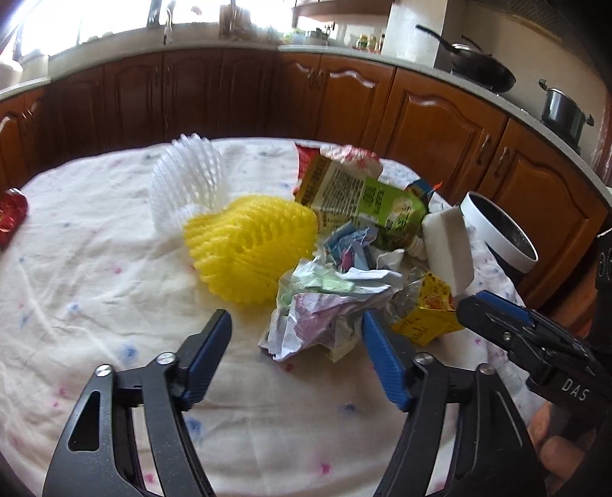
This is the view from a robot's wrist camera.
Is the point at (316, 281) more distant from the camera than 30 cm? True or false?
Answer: false
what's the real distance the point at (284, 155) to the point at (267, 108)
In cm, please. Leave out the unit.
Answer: 131.9
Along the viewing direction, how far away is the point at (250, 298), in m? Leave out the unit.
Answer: 0.150
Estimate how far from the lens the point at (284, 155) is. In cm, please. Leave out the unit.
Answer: 35.9
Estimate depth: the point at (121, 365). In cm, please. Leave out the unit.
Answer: 10.5
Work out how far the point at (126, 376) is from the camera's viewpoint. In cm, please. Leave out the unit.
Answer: 6.2
